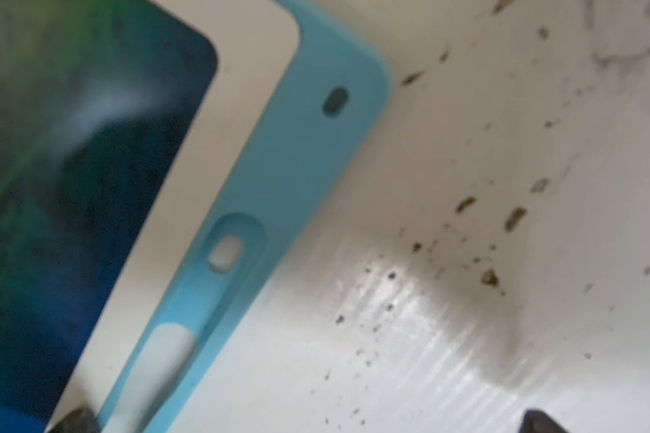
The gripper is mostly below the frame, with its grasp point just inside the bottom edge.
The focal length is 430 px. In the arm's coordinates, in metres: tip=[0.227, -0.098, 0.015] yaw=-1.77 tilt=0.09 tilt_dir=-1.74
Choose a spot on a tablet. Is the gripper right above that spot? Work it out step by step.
Tablet: at (37, 123)
Where the gripper would land: (305, 406)
Offset right in the image ≈ -0.042 m
Offset up in the image ≈ 0.067 m
Image right, in the arm's axes = (cos(yaw), sin(yaw)) = (cos(-1.77), sin(-1.77)) = (-0.198, -0.980)
Image up, in the arm's axes = (-sin(yaw), cos(yaw)) = (0.980, -0.198)
Move = offset right × image right + offset up × image up = -0.042 × (-0.198, -0.980) + 0.067 × (0.980, -0.198) = (0.074, 0.028) m
Target = tip + move = (0.227, -0.098) + (0.074, 0.028) = (0.301, -0.070) m
Distance to move = √(0.074² + 0.028²) = 0.079 m
Lined up (within 0.02 m)? 0.079 ≥ 0.02, so no
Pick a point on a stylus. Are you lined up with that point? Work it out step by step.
Stylus: at (168, 348)
Where the gripper would land: (305, 406)
Offset right in the image ≈ -0.029 m
Offset up in the image ≈ 0.021 m
Image right, in the arm's axes = (cos(yaw), sin(yaw)) = (cos(-1.77), sin(-1.77)) = (-0.198, -0.980)
Image up, in the arm's axes = (-sin(yaw), cos(yaw)) = (0.980, -0.198)
Move = offset right × image right + offset up × image up = -0.029 × (-0.198, -0.980) + 0.021 × (0.980, -0.198) = (0.026, 0.024) m
Target = tip + move = (0.227, -0.098) + (0.026, 0.024) = (0.253, -0.074) m
Distance to move = √(0.026² + 0.024²) = 0.035 m
Lined up (within 0.02 m)? 0.035 ≥ 0.02, so no
